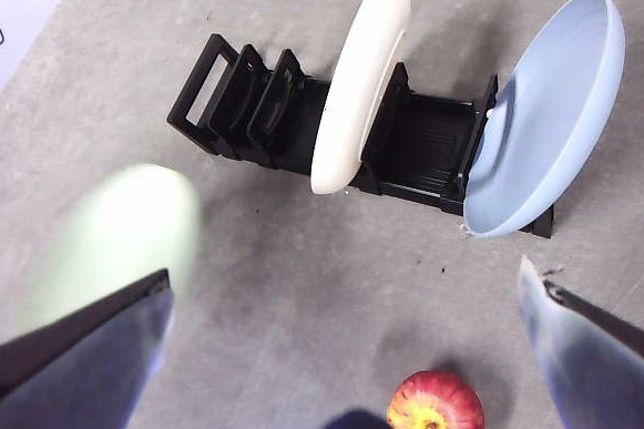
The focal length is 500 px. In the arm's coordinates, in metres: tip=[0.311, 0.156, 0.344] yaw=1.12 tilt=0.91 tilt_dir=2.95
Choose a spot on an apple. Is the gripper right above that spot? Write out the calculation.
Apple: at (435, 414)
Spot straight below the gripper: (470, 402)
Gap right in the picture ~ 0.028 m, ignoring height (the point only appears left of the landing spot because of the viewpoint)
Gap up in the picture ~ -0.034 m
Picture right, in the arm's axes = (cos(yaw), sin(yaw)) = (cos(1.12), sin(1.12)) = (0.436, 0.900)
Picture up, in the arm's axes = (-sin(yaw), cos(yaw)) = (-0.900, 0.436)
Move = gap right * picture right + gap up * picture up = 0.028 * (0.436, 0.900) + (-0.034) * (-0.900, 0.436) = (0.043, 0.010) m
Target = tip + move = (0.311, 0.156) + (0.043, 0.010) = (0.354, 0.166) m
Distance to move = sqrt(0.043**2 + 0.010**2) = 0.044 m
Lined up (within 0.02 m)? 0.044 >= 0.02, so no
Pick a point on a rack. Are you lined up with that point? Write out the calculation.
Rack: at (420, 144)
Spot straight below the gripper: (470, 402)
Gap right in the picture ~ -0.022 m
Gap up in the picture ~ 0.241 m
Picture right, in the arm's axes = (cos(yaw), sin(yaw)) = (cos(1.12), sin(1.12)) = (0.436, 0.900)
Picture up, in the arm's axes = (-sin(yaw), cos(yaw)) = (-0.900, 0.436)
Move = gap right * picture right + gap up * picture up = -0.022 * (0.436, 0.900) + 0.241 * (-0.900, 0.436) = (-0.226, 0.085) m
Target = tip + move = (0.311, 0.156) + (-0.226, 0.085) = (0.085, 0.241) m
Distance to move = sqrt((-0.226)**2 + 0.085**2) = 0.241 m
Lined up (within 0.02 m)? 0.241 >= 0.02, so no
